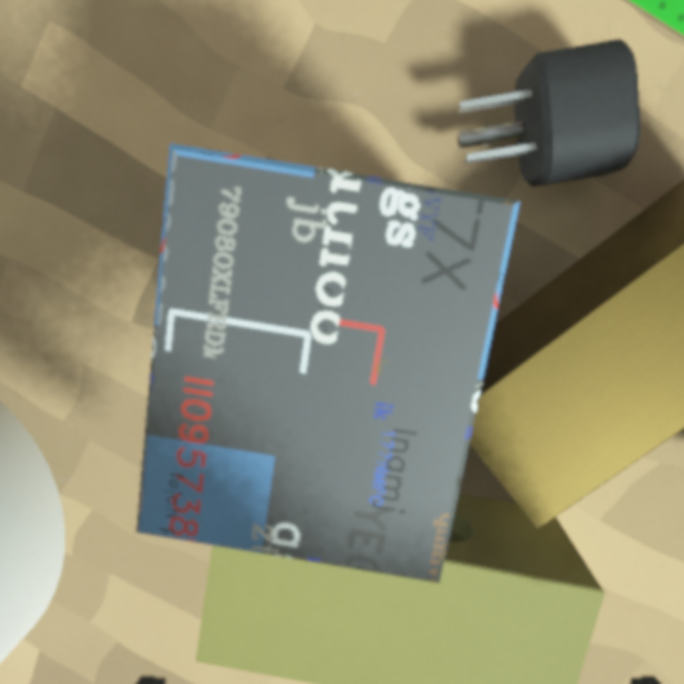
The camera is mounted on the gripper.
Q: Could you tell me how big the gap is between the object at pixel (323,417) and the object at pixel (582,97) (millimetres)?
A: 16 mm
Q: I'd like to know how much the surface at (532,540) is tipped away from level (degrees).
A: 90 degrees
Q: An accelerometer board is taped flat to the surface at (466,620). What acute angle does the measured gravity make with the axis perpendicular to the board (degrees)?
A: 0 degrees
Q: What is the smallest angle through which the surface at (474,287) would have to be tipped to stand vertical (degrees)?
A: 90 degrees
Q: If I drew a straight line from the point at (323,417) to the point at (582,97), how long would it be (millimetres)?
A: 110 mm
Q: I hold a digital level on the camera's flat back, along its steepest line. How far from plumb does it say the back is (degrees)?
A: 81 degrees
